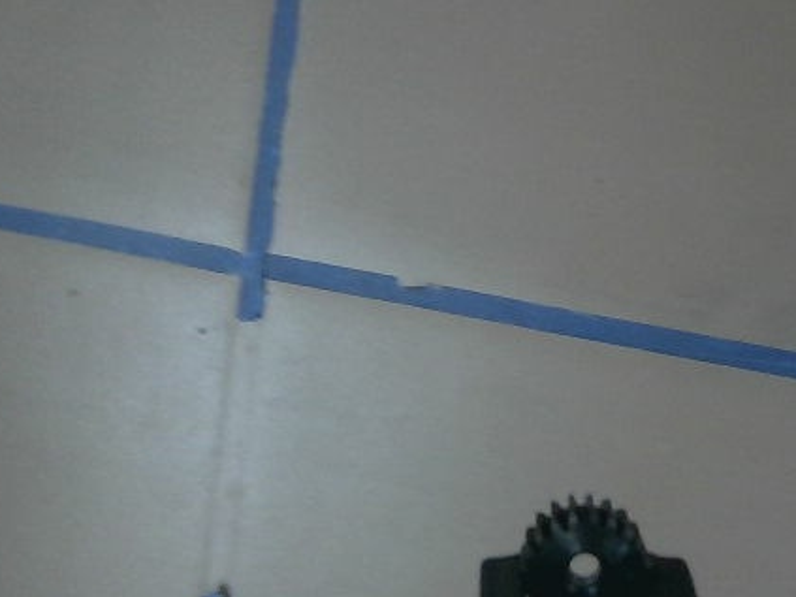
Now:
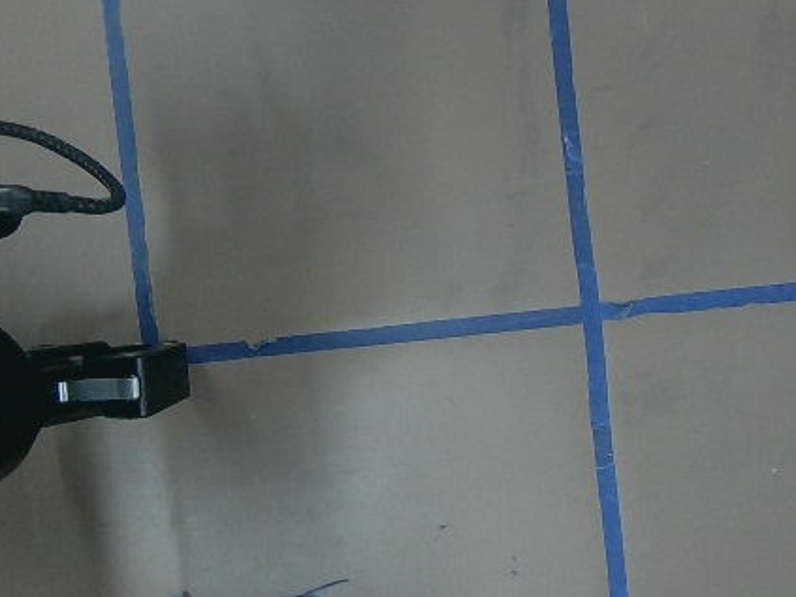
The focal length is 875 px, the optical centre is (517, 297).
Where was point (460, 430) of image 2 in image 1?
[662, 488]
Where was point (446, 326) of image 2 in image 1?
[691, 342]
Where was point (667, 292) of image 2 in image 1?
out of view
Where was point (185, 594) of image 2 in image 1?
[223, 588]
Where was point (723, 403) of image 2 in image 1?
out of view
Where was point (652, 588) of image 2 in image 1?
out of view
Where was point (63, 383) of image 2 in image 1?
moved
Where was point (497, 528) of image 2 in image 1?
out of view
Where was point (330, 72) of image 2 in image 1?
out of view
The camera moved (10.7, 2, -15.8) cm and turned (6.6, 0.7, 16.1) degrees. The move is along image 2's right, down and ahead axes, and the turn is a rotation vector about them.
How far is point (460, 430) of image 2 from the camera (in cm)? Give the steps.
In image 1: (662, 488)
Lens distortion: small
Corrected for the turn = (662, 488) rotated by (-6.6, -0.7, -16.1) degrees = (718, 547)
Shift in x = 718 − 460 = 258 px
Pixels from centre = 718 − 517 = 201 px
Depth = (focal length × move right − pixels from centre × move ahead) / shift = (875 × 10.7 − 201 × (-15.8)) / 258 = (9362.5 − (-3175.8)) / 258 = 12538.3 / 258 = 48.6 cm
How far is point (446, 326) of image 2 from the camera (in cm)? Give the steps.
In image 1: (691, 342)
Lens distortion: small
Corrected for the turn = (691, 342) rotated by (-6.6, -0.7, -16.1) degrees = (701, 393)
Shift in x = 701 − 446 = 255 px
Pixels from centre = 701 − 517 = 184 px
Depth = (focal length × move right − pixels from centre × move ahead) / shift = (875 × 10.7 − 184 × (-15.8)) / 255 = (9362.5 − (-2907.2)) / 255 = 12269.7 / 255 = 48.1 cm
